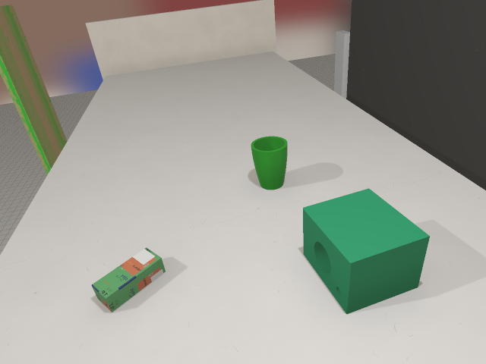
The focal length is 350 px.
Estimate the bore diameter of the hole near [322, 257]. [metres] 0.028
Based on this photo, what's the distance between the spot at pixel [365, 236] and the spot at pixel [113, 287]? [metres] 0.217
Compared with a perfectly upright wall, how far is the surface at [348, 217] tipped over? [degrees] 90
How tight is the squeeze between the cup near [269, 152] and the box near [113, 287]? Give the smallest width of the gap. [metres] 0.164
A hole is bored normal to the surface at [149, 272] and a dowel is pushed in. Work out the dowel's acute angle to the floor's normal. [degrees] 90
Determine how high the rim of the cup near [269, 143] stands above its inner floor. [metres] 0.053
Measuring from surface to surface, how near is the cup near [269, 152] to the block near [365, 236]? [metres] 0.113
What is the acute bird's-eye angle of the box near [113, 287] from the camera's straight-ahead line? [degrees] 45
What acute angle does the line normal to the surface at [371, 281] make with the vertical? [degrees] 90
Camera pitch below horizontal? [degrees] 31
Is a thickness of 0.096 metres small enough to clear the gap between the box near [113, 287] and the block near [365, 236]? yes
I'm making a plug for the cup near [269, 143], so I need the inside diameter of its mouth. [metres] 0.038
